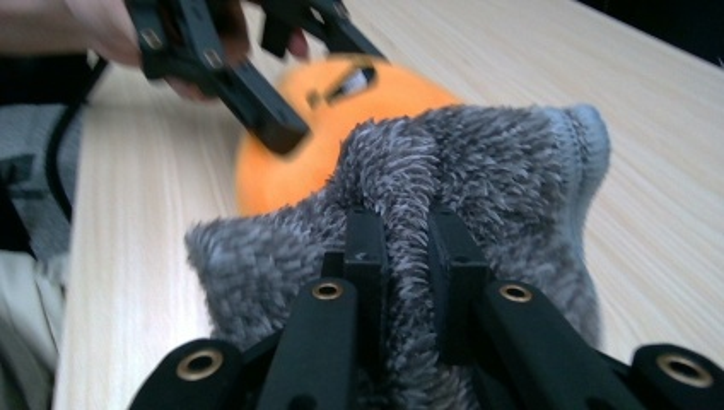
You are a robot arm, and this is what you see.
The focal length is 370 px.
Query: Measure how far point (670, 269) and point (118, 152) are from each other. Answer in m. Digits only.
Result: 0.359
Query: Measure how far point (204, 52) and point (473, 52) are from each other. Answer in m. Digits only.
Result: 0.325
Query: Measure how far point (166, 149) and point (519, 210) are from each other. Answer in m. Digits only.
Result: 0.253
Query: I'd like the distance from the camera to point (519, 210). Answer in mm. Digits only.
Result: 83
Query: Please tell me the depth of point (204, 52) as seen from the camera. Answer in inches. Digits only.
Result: 5.6
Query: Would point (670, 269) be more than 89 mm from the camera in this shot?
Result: Yes
